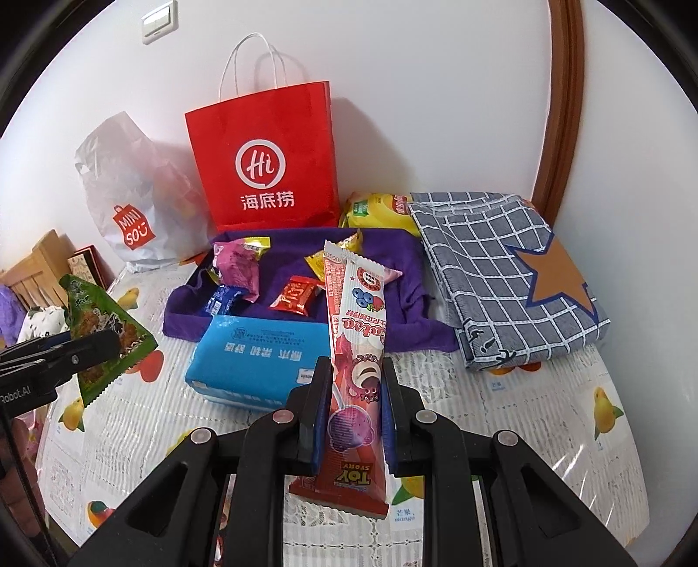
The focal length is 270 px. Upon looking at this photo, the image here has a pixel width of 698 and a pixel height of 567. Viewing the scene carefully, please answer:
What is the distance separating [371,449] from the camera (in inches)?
3.47

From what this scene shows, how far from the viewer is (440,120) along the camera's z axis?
0.40m

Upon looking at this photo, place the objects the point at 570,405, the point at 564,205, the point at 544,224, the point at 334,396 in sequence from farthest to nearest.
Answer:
the point at 564,205 → the point at 544,224 → the point at 570,405 → the point at 334,396

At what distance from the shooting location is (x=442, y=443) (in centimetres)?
6.3

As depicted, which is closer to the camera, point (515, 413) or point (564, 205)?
point (515, 413)

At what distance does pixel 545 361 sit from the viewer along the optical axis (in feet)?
0.87

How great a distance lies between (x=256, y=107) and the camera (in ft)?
0.95

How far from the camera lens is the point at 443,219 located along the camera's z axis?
1.399 feet

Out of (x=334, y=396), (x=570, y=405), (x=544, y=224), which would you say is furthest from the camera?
(x=544, y=224)

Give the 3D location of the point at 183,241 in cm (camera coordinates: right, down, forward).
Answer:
(-31.3, -10.1, 41.6)

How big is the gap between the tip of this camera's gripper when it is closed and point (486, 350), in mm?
179

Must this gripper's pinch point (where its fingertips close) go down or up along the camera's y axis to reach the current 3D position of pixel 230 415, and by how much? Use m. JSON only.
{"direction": "down", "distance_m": 0.087}

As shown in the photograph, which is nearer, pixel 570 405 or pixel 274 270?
pixel 570 405

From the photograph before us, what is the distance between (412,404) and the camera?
0.284 ft

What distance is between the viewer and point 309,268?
0.40 meters

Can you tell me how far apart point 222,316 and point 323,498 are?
0.762 feet

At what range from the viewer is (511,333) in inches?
10.43

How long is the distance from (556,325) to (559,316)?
17 mm

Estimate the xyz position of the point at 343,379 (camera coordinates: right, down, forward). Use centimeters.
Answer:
(-0.4, 3.1, 9.7)

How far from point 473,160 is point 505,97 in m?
0.16

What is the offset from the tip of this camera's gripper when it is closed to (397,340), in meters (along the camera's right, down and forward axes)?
(0.046, 0.011, 0.155)

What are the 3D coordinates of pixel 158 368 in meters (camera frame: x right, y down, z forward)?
(-0.257, 0.094, 0.276)

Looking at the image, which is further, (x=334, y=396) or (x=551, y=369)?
(x=551, y=369)

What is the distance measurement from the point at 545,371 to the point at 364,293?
278 millimetres

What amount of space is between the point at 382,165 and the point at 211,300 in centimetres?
38.3

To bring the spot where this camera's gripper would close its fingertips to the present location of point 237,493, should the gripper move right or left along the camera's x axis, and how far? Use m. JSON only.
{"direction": "left", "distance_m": 0.028}

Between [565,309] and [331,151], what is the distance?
40.1cm
